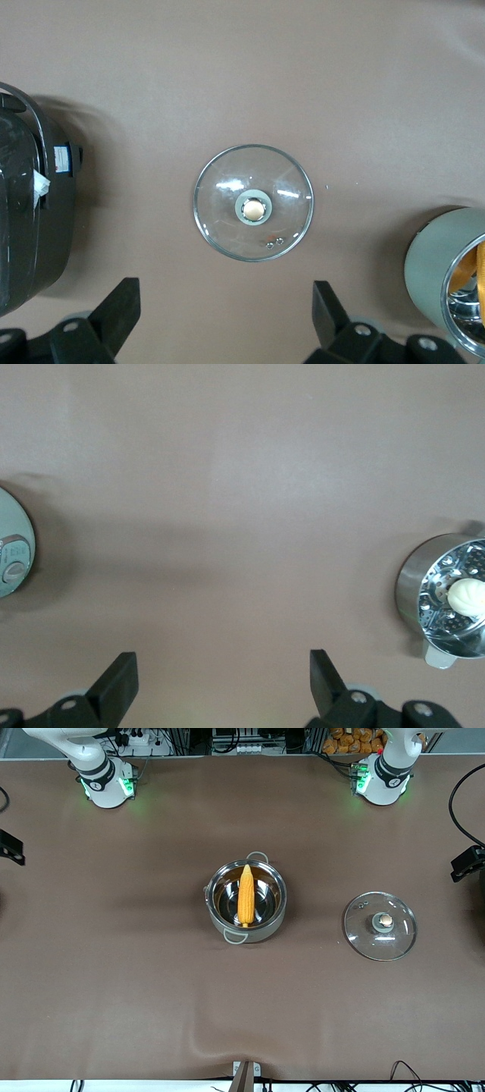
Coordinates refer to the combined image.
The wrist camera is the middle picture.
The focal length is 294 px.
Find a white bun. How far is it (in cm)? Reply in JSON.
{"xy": [465, 594], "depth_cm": 57.5}
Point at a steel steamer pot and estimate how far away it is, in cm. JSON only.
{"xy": [413, 584], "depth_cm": 57.7}
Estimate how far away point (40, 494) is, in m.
0.572
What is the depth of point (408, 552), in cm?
60.6
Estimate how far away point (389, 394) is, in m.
0.552
